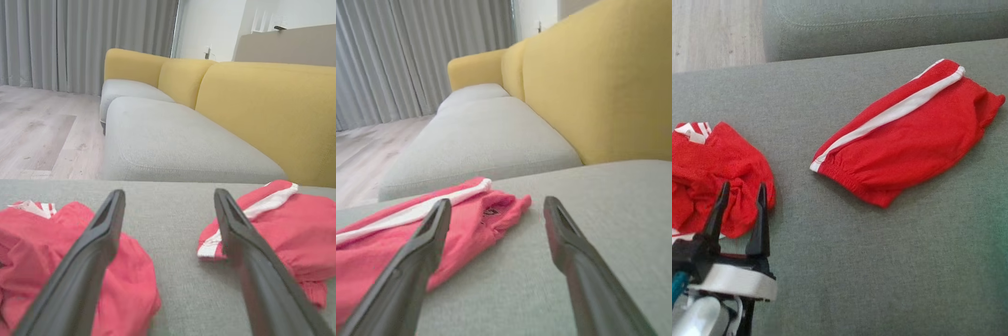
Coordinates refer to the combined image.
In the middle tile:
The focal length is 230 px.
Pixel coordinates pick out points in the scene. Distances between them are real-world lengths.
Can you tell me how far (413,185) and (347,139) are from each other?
110.74 inches

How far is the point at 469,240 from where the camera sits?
225 millimetres

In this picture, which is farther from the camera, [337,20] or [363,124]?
[363,124]

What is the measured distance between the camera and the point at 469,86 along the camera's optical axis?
267.0 cm

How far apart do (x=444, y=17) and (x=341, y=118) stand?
2076mm

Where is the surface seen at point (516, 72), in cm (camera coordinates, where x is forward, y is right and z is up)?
(161.9, 7.9, 64.7)

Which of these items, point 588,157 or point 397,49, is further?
point 397,49

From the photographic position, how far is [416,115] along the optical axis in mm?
3509

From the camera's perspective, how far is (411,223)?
27.6 cm

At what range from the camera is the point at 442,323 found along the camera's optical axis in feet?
0.591

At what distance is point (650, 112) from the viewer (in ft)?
1.676

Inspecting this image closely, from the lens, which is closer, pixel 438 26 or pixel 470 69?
pixel 470 69

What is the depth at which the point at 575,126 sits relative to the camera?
2.223 ft

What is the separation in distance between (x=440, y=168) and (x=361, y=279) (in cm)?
42.0

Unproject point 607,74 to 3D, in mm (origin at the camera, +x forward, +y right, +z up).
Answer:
(511, 219, 199)

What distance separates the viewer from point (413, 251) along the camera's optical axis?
0.238ft

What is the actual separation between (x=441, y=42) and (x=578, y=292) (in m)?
3.681

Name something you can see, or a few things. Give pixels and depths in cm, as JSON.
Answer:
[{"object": "folded garment", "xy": [373, 252], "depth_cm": 20.7}]
